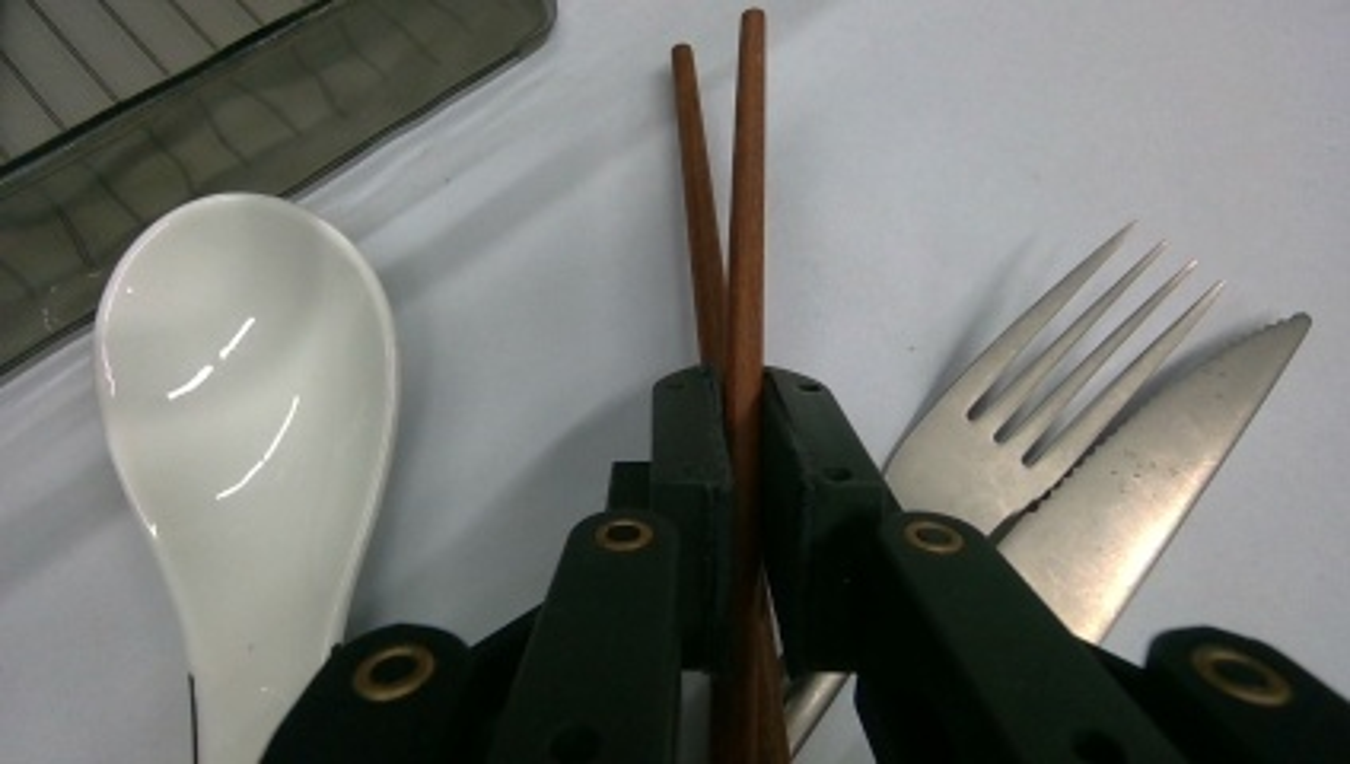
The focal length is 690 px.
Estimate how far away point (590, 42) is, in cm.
14.6
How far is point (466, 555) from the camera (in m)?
0.107
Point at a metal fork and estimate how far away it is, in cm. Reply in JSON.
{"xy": [1058, 342], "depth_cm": 12.6}
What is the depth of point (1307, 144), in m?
0.149
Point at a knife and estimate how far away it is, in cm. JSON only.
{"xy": [1186, 431], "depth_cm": 11.9}
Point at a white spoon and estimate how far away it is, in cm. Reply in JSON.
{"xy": [246, 431], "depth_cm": 10.1}
